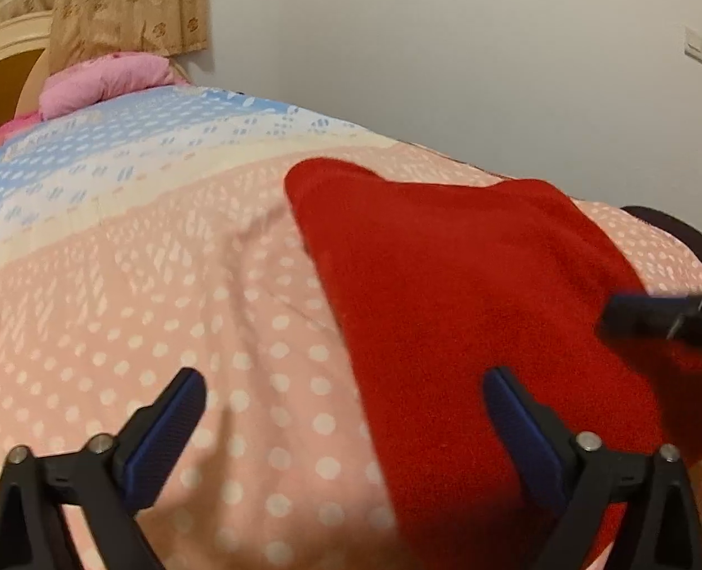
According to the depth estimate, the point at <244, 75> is 162 cm from the camera.
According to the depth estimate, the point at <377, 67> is 130 cm from the camera.
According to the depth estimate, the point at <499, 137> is 110 cm from the camera.
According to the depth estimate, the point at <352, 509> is 11 cm from the camera.
